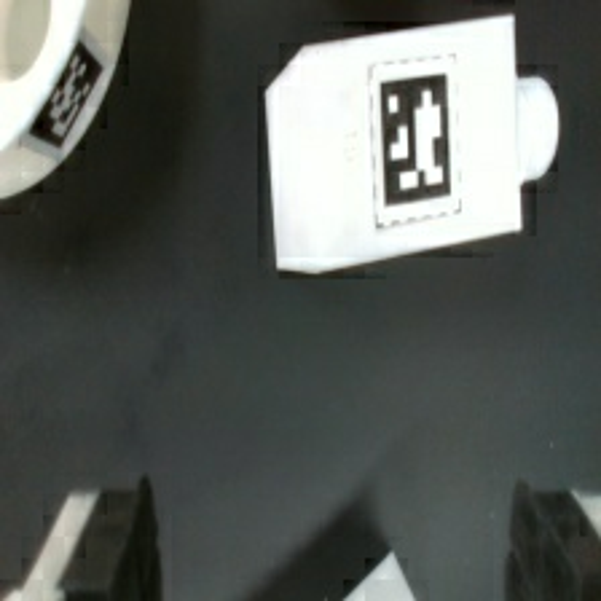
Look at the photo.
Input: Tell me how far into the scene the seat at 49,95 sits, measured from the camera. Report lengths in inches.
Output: The depth is 4.7 in.
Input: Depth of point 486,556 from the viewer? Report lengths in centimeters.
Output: Looks like 16.9 cm.
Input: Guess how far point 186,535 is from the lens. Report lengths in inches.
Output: Roughly 6.0 in from the viewpoint.
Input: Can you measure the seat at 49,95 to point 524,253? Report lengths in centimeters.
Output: Close to 16.4 cm.
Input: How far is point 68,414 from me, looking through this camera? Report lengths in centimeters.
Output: 14.5 cm, roughly.
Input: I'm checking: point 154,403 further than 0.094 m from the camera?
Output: Yes.
